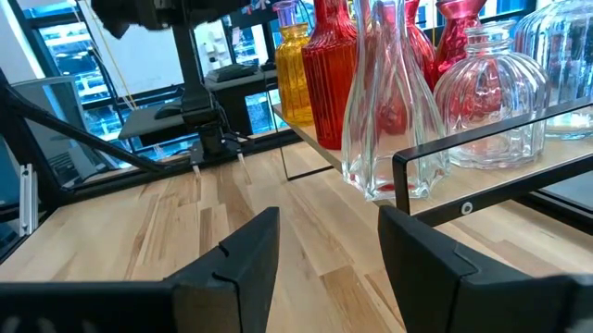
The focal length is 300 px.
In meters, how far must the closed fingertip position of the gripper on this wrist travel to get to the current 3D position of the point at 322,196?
0.390

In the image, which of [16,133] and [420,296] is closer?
[420,296]

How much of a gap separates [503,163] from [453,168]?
27 millimetres

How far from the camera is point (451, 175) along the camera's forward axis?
0.584 ft

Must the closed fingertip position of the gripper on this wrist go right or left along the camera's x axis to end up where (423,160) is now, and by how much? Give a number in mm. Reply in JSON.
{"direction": "right", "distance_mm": 49}

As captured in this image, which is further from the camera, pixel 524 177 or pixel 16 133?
pixel 16 133

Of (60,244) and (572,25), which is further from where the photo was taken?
(60,244)

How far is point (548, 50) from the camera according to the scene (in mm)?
184

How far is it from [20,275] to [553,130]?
2.173ft

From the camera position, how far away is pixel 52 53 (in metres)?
2.883

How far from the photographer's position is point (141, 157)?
710 millimetres

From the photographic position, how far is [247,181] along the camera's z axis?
2.002ft

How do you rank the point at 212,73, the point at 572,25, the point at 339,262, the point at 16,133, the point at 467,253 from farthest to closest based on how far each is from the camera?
the point at 212,73 > the point at 16,133 > the point at 339,262 > the point at 572,25 > the point at 467,253

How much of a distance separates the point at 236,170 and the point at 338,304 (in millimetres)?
444

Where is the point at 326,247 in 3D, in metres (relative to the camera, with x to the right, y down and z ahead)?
(0.031, 0.099, 0.375)

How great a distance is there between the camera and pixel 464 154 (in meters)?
0.180

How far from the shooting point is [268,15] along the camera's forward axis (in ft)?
4.330

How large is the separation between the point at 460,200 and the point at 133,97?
3625 mm

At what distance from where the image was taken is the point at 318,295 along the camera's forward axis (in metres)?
0.308

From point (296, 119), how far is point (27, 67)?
136.29 inches

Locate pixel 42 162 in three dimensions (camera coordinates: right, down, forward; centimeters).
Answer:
(-55.5, -1.2, 63.8)

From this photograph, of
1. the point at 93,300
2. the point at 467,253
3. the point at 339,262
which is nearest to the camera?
the point at 93,300

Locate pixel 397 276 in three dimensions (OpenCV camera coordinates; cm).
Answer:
(2.8, 3.2, 9.0)

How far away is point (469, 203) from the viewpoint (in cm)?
16.2

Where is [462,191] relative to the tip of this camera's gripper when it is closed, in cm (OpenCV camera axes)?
(7.9, -0.5, 5.7)

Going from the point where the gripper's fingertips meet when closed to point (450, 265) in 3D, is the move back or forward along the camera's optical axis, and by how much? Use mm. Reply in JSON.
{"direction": "back", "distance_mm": 45}

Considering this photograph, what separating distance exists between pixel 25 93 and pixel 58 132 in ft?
3.573
